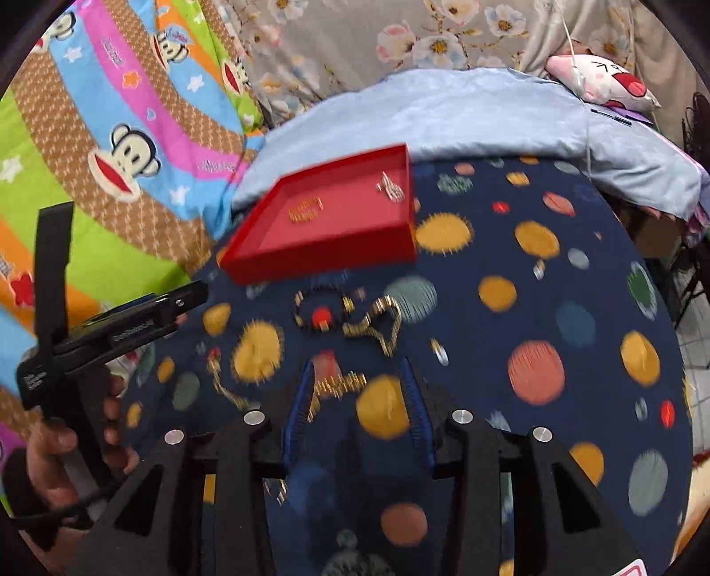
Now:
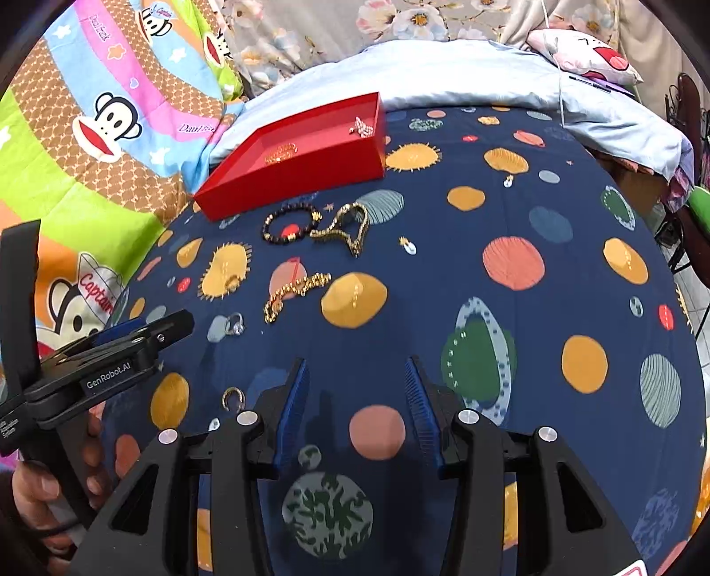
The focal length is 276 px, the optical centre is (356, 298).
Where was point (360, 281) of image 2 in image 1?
[394, 389]
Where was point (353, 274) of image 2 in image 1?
[387, 379]
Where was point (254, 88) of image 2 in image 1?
[274, 118]
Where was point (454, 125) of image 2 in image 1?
[484, 187]
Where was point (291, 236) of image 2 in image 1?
[323, 324]
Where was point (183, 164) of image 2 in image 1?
[205, 208]
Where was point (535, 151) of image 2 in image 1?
[565, 223]
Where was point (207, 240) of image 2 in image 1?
[235, 309]
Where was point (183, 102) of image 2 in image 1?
[203, 135]
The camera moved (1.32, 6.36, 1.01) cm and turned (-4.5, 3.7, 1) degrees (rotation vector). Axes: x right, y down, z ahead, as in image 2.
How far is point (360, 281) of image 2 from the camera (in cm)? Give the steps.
Same point in image 1: (394, 389)
Lens distortion: small
Corrected for the turn = (394, 389) rotated by (4.5, -3.7, -1) degrees = (377, 364)
Parallax in y = 364 - 281 = 83 px
Pixels from centre = 364 - 298 = 66 px
Depth = (focal length * move down - pixels from centre * move ahead) / parallax = (276 * 6.36 - 66 * 1.01) / 83 = (1755.36 - 66.66) / 83 = 1688.7 / 83 = 20.3 cm
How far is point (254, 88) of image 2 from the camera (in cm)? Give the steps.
Same point in image 1: (274, 118)
Lens distortion: too large to triangulate
Depth ≈ 91.2 cm
